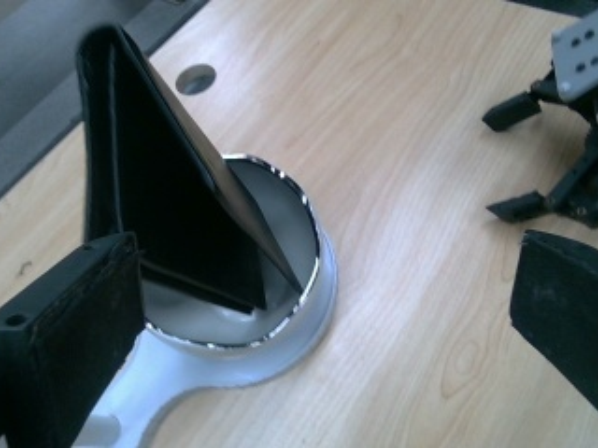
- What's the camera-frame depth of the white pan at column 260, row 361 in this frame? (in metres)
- 0.295 meters.
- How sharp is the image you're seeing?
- Slightly soft and grainy
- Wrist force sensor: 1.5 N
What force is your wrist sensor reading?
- 1.5 N
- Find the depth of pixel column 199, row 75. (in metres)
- 0.468 meters.
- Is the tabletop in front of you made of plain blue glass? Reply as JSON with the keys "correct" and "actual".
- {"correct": false, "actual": "a light surface with a wood-grain pattern"}
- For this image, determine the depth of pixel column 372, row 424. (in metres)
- 0.278 meters.
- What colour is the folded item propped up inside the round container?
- The folded item is black.
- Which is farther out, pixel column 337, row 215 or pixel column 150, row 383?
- Pixel column 337, row 215.
